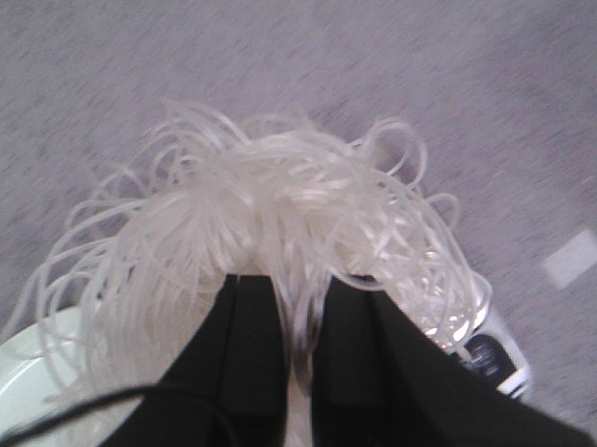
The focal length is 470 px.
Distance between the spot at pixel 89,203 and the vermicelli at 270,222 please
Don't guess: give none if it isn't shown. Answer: A straight line from the spot at pixel 89,203 to the vermicelli at 270,222 would be 8.4 inches long.
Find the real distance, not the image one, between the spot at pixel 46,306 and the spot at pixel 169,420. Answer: Taking depth into account, the spot at pixel 46,306 and the spot at pixel 169,420 are 9.6 inches apart.
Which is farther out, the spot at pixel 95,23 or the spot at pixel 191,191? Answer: Of the spot at pixel 95,23 and the spot at pixel 191,191, the one with the larger depth is the spot at pixel 95,23.
